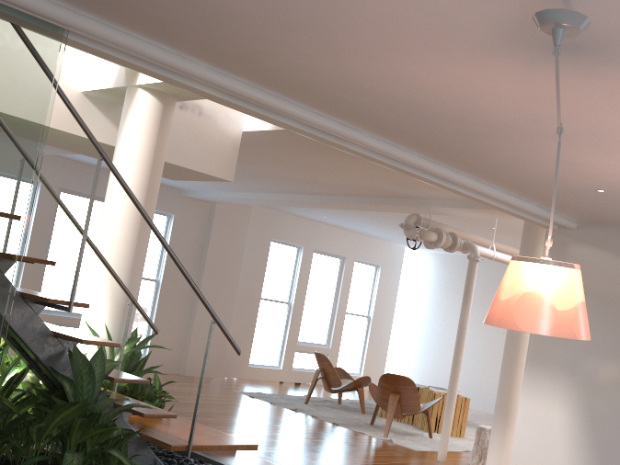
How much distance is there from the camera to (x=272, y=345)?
1379cm

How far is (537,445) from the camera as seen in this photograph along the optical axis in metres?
6.09

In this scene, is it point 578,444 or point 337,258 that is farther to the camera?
point 337,258

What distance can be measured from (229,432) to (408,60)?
5624 millimetres

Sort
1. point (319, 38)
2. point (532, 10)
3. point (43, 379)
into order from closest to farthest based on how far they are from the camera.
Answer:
point (532, 10)
point (319, 38)
point (43, 379)

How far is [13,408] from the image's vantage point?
367cm

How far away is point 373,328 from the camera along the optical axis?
1539cm

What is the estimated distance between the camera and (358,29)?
2.93 m

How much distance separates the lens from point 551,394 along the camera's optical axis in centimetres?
608

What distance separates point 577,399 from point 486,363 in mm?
8820

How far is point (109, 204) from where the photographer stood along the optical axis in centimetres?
543

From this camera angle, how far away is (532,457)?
6099mm

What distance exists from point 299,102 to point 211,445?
1857 mm

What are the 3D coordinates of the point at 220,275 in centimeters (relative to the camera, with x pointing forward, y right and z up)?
(1271, -138, -66)

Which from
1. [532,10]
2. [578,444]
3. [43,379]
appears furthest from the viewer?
[578,444]

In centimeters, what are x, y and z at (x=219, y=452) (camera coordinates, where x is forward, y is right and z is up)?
(532, -59, -143)

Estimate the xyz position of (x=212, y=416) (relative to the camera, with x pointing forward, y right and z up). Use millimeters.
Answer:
(8814, -1038, -1982)

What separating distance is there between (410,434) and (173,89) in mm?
5974

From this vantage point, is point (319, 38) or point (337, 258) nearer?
point (319, 38)

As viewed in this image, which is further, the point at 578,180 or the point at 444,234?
the point at 444,234

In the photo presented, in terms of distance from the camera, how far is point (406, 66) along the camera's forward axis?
128 inches

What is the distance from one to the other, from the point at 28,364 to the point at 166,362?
326 inches

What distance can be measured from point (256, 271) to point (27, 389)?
9050 millimetres
